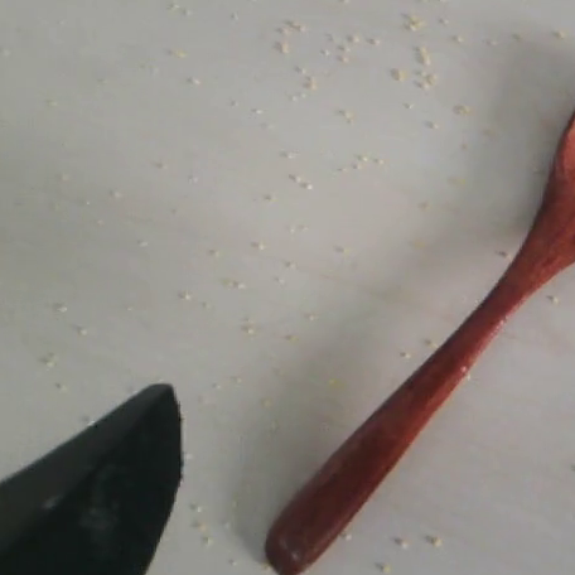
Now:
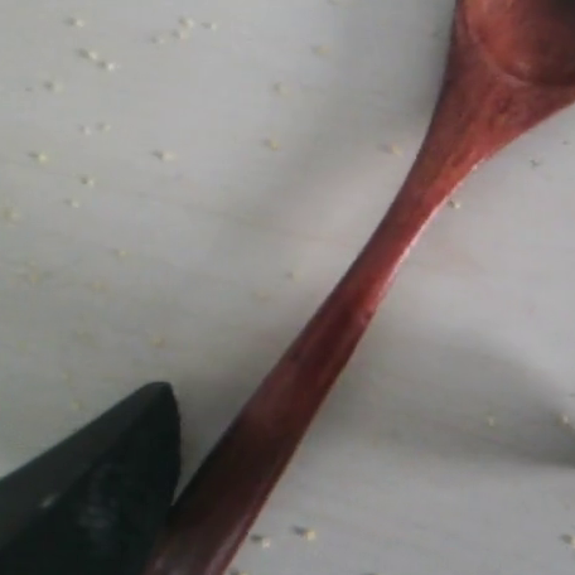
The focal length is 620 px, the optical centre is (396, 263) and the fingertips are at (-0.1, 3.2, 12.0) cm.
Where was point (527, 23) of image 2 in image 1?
out of view
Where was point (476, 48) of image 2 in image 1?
[567, 184]
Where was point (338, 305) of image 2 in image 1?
[446, 354]
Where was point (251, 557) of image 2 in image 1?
[391, 553]
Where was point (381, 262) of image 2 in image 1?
[481, 328]
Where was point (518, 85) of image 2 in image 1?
out of view
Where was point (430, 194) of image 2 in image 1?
[524, 285]
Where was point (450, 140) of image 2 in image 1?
[542, 248]
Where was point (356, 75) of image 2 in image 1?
[478, 198]
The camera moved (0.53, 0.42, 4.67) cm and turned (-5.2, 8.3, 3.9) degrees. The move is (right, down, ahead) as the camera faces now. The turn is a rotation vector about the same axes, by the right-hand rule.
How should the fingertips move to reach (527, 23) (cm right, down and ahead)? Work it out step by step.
Same point in image 1: out of view, so can't triangulate
Depth by eye ≈ 12.4 cm
Right of the camera = (x - centre x) * depth / focal length = (527 - 396) * 12.4 / 620 = 2.6 cm
Down from the camera = (y - centre y) * depth / focal length = (23 - 263) * 12.4 / 620 = -4.8 cm
Offset = (right, down, depth) - fingertips = (2.6, -4.8, 12.4) - (-0.1, 3.2, 12.0) = (2.7, -8.0, 0.4) cm
Between the fingers? no
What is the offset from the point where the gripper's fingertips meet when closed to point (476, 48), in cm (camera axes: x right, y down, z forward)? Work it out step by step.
Same point in image 1: (567, 184)
Lens distortion: small
Without the rotation = (567, 184) rotated by (5.2, -8.3, -3.9) degrees = (468, 121)
Shift in y = 121 - 48 = 73 px
Pixels from centre = 121 - 263 = -142 px
Depth = (focal length * move down - pixels from centre * move ahead) / shift = (620 * 0.42 - (-142) * 4.67) / 73 = (260.4 - (-663.14)) / 73 = 923.54 / 73 = 12.7 cm
Right of the camera = (x - centre x) * depth / focal length = (476 - 396) * 12.7 / 620 = 1.6 cm
Down from the camera = (y - centre y) * depth / focal length = (48 - 263) * 12.7 / 620 = -4.4 cm
Offset = (right, down, depth) - fingertips = (1.6, -4.4, 12.7) - (-0.1, 3.2, 12.0) = (1.7, -7.6, 0.7) cm
Between the fingers? no
